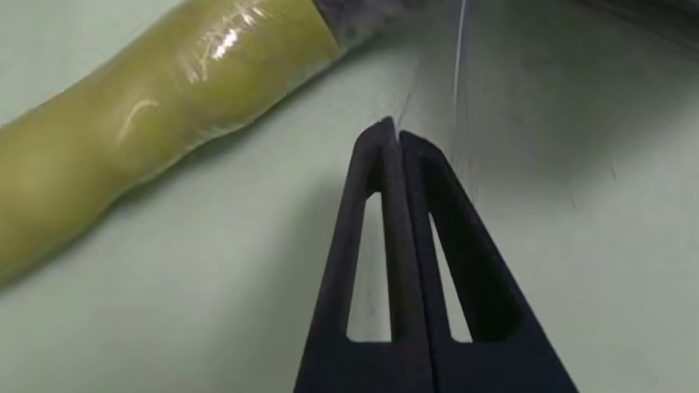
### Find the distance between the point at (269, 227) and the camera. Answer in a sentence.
It's about 0.153 meters away.

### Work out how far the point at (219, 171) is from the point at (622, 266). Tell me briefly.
~0.098 meters

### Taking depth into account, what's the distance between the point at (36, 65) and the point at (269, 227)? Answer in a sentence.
That's roughly 0.071 meters.

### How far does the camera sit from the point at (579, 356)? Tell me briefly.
0.150 meters from the camera.

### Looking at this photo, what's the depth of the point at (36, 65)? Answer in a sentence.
It's 0.156 meters away.

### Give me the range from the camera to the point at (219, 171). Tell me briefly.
Around 0.154 meters.

